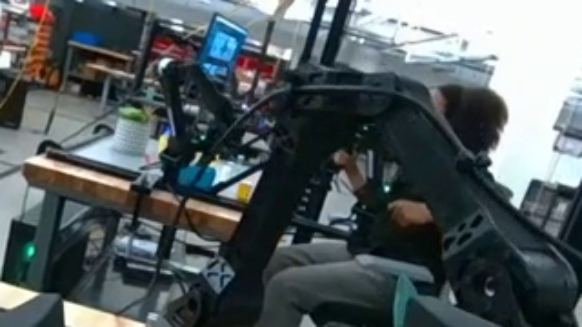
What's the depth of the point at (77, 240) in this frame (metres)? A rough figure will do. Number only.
2.1
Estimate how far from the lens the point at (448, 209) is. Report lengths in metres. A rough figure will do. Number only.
0.5
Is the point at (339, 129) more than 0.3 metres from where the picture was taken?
yes
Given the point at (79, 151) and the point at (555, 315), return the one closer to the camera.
point at (555, 315)
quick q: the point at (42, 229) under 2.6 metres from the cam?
yes
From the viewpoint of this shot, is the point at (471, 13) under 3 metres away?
no
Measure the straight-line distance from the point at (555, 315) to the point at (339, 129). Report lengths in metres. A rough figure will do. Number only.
0.3
